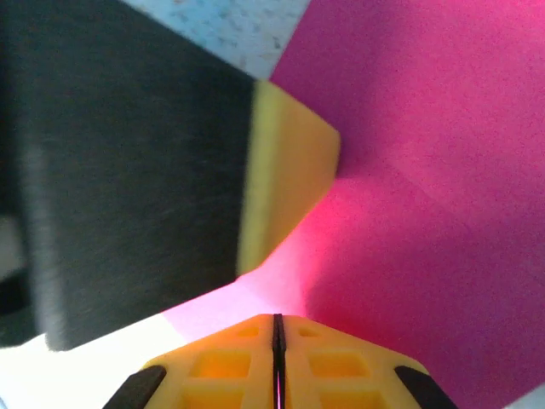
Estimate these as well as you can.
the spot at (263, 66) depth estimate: 3.8 inches
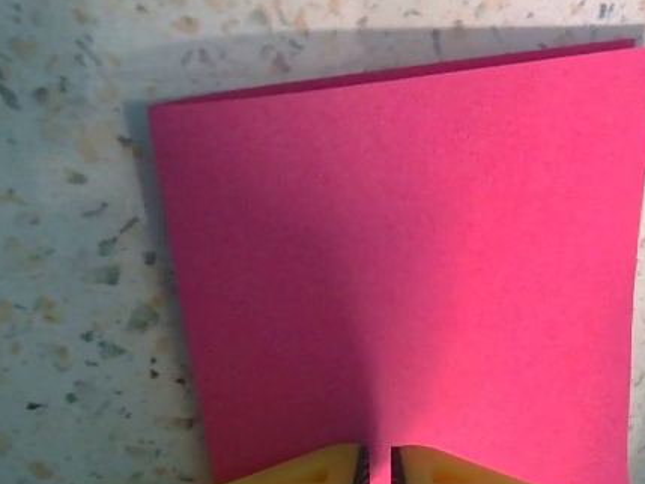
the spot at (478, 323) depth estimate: 3.9 inches
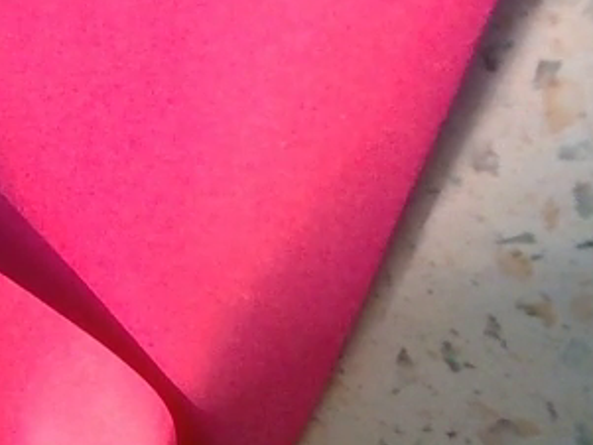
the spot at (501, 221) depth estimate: 2.7 inches
